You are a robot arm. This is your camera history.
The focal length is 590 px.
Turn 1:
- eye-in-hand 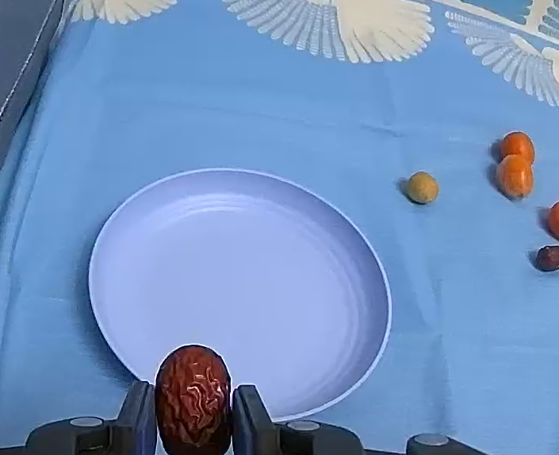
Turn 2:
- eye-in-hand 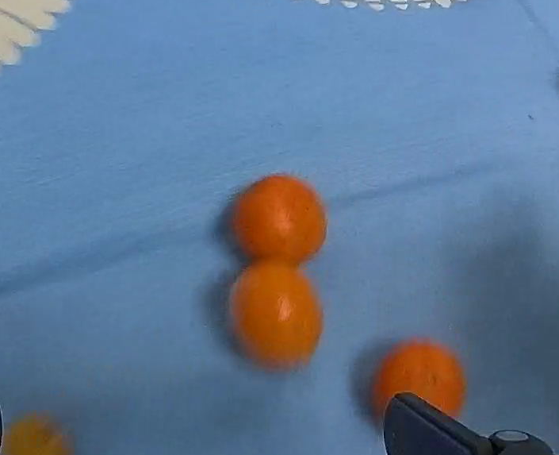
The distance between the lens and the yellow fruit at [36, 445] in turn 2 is 0.194 m.
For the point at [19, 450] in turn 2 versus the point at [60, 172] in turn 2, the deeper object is the point at [60, 172] in turn 2.
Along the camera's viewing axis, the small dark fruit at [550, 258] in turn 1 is 0.478 m out.
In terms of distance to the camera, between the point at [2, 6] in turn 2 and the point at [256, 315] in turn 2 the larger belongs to the point at [2, 6] in turn 2.
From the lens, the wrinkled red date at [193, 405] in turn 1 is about 0.130 m away.
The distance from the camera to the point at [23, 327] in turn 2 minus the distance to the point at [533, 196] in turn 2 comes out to -0.046 m.
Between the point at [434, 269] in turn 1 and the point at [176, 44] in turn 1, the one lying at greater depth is the point at [176, 44] in turn 1.
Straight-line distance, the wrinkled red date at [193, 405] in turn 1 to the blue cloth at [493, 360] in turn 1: 0.337 m.
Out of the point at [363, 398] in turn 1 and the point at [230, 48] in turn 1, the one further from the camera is the point at [230, 48] in turn 1.
